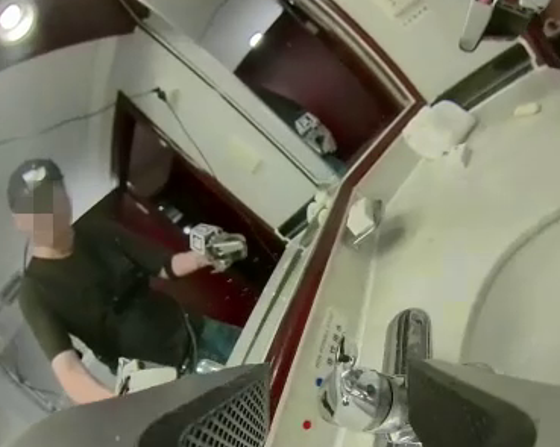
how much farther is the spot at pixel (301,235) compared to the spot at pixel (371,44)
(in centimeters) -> About 52.5 centimeters.
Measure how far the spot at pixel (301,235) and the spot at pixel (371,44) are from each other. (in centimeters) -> Looks like 78.7 centimeters.
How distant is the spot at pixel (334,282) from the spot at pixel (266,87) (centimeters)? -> Straight line: 180.6 centimeters.
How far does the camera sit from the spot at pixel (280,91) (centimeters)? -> I'd estimate 168.7 centimeters.
